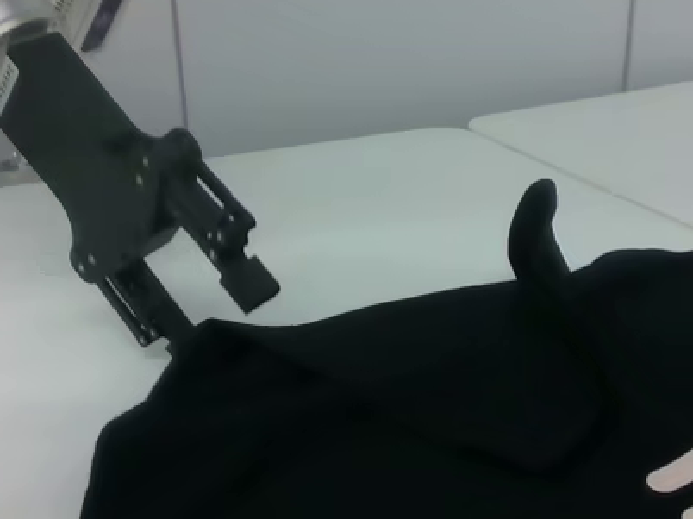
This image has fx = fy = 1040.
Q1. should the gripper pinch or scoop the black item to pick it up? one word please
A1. pinch

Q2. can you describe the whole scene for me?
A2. a black robot gripper reaches in from the upper left over a white surface. a large dark piece of cloth covers much of the lower part of the view, with a fold sticking up on the right. behind it all is a plain pale wall or panel with thin vertical seams.

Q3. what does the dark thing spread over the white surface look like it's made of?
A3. it looks like some kind of soft fabric.

Q4. The spot @ column 473, row 485 and the surface at column 690, row 366: which is further from the camera?
A4. Probably the surface at column 690, row 366.

Q5. Seen from the camera, which is farther off, the surface at column 545, row 507 or the surface at column 649, row 397?
A5. The more distant is the surface at column 649, row 397.

Q6. Length of the straight line joining the surface at column 230, row 88 and the spot @ column 473, row 485? Roughly is fine.
A6. About 516 mm, straight-line.

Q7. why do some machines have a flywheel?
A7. a flywheel stores rotational energy so the machine keeps turning more smoothly.

